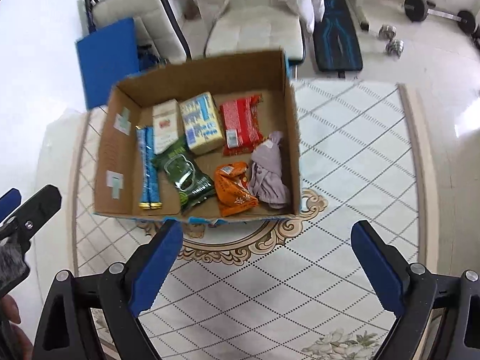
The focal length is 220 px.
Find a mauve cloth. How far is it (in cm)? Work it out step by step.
Pixel: (264, 185)
Edge pixels: (263, 142), (270, 207)
Span in the image = √((270 - 263)² + (207 - 142)²) = 65 px
Actual span ≈ 10.0 cm
Depth = focal length × actual span / span in the image = 220 × 10.0 / 65 = 33.8 cm
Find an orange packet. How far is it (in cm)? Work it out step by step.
Pixel: (231, 180)
Edge pixels: (227, 164), (240, 211)
Span in the image = √((240 - 227)² + (211 - 164)²) = 49 px
Actual span ≈ 7.5 cm
Depth = focal length × actual span / span in the image = 220 × 7.5 / 49 = 33.7 cm
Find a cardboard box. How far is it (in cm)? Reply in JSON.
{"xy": [243, 74], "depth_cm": 36.6}
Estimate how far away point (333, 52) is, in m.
1.136
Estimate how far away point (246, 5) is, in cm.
88.3
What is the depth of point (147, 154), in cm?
37.8
